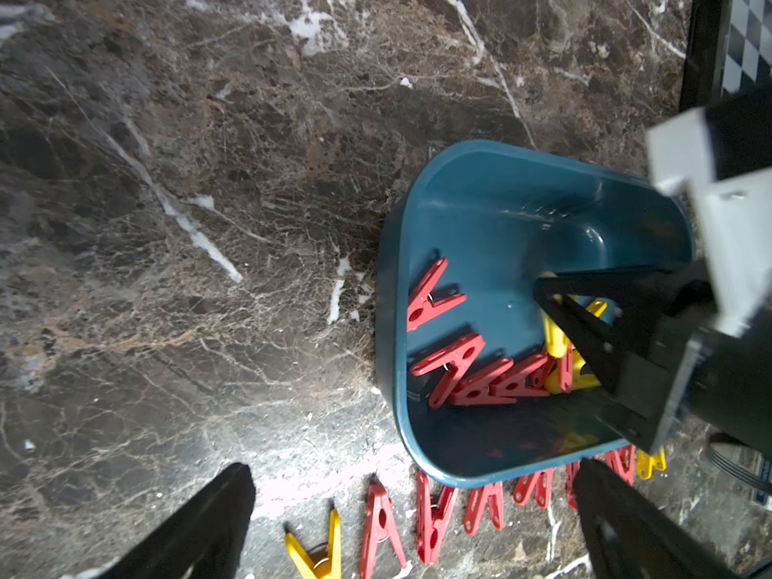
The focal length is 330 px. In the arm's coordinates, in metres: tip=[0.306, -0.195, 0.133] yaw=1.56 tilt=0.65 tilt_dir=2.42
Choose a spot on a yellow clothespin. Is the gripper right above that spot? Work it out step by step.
Yellow clothespin: at (327, 567)
Where the gripper would land: (323, 378)
Offset right in the image ≈ 0.002 m
Offset up in the image ≈ -0.102 m
Image right, in the arm's axes = (cos(yaw), sin(yaw)) = (cos(1.56), sin(1.56)) = (0.011, 1.000)
Image up, in the arm's axes = (-sin(yaw), cos(yaw)) = (-1.000, 0.011)
Move = offset right × image right + offset up × image up = 0.002 × (0.011, 1.000) + (-0.102) × (-1.000, 0.011) = (0.102, 0.001) m
Target = tip + move = (0.306, -0.195) + (0.102, 0.001) = (0.408, -0.194) m
Length of the move = √(0.102² + 0.001²) = 0.102 m
Lined up (within 0.02 m)? 0.102 ≥ 0.02, so no
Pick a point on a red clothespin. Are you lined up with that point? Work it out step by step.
Red clothespin: at (423, 311)
Where the gripper would land: (323, 378)
Offset right in the image ≈ 0.060 m
Offset up in the image ≈ 0.038 m
Image right, in the arm's axes = (cos(yaw), sin(yaw)) = (cos(1.56), sin(1.56)) = (0.011, 1.000)
Image up, in the arm's axes = (-sin(yaw), cos(yaw)) = (-1.000, 0.011)
Move = offset right × image right + offset up × image up = 0.060 × (0.011, 1.000) + 0.038 × (-1.000, 0.011) = (-0.037, 0.060) m
Target = tip + move = (0.306, -0.195) + (-0.037, 0.060) = (0.269, -0.135) m
Length of the move = √((-0.037)² + 0.060²) = 0.070 m
Lined up (within 0.02 m)? 0.070 ≥ 0.02, so no
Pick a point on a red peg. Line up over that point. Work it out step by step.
Red peg: at (492, 495)
Where the gripper would land: (323, 378)
Offset right in the image ≈ 0.124 m
Offset up in the image ≈ -0.095 m
Image right, in the arm's axes = (cos(yaw), sin(yaw)) = (cos(1.56), sin(1.56)) = (0.011, 1.000)
Image up, in the arm's axes = (-sin(yaw), cos(yaw)) = (-1.000, 0.011)
Move = offset right × image right + offset up × image up = 0.124 × (0.011, 1.000) + (-0.095) × (-1.000, 0.011) = (0.096, 0.123) m
Target = tip + move = (0.306, -0.195) + (0.096, 0.123) = (0.402, -0.072) m
Length of the move = √(0.096² + 0.123²) = 0.156 m
Lined up before the move (within 0.02 m)? 0.156 ≥ 0.02, so no
